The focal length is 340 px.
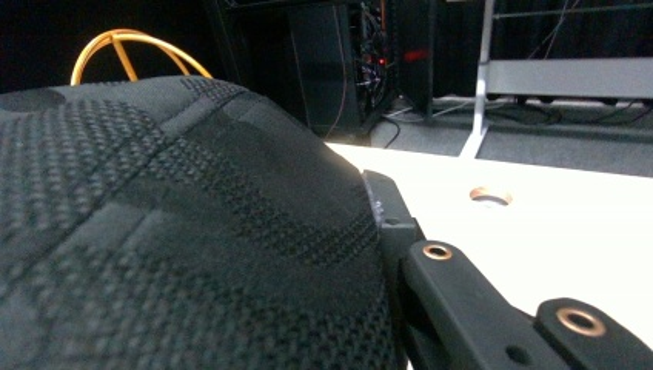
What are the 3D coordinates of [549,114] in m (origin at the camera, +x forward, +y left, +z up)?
(1.802, -1.209, 0.378)

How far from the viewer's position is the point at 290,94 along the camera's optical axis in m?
1.646

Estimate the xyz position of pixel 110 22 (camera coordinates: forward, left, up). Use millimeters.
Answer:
(1056, 686, 516)

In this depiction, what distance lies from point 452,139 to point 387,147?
342 millimetres

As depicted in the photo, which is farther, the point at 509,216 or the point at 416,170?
the point at 416,170

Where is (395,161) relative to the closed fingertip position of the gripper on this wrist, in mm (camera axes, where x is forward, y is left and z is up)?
(417, -100, 44)

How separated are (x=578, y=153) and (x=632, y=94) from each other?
0.287 meters

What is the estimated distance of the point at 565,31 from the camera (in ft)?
4.805

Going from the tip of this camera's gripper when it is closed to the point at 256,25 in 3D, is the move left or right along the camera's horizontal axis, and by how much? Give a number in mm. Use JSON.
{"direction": "left", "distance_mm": 310}

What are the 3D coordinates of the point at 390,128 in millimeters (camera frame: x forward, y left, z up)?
(1995, -384, 332)

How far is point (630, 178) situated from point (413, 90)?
5.128 ft

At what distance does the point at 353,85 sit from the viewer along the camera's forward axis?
1574 mm

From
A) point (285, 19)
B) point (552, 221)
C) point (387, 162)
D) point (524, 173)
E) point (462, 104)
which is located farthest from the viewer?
point (462, 104)

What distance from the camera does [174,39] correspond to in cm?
127.6

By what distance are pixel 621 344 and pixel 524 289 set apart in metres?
0.300

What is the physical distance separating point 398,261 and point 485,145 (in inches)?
70.31

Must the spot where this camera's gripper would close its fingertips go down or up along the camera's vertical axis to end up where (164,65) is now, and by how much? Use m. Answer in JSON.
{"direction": "up", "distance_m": 0.451}

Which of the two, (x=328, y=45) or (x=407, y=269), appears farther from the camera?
(x=328, y=45)

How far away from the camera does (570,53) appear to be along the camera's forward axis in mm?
1507

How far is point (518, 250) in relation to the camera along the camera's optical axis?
0.345 meters

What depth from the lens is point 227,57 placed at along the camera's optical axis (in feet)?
4.842

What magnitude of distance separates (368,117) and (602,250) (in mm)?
1641

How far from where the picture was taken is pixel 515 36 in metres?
1.532

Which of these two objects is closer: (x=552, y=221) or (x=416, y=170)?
(x=552, y=221)

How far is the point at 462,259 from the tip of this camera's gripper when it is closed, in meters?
0.047

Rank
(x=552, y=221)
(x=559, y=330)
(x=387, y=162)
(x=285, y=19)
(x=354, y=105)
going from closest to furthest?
1. (x=559, y=330)
2. (x=552, y=221)
3. (x=387, y=162)
4. (x=285, y=19)
5. (x=354, y=105)

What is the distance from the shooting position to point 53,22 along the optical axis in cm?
92.4
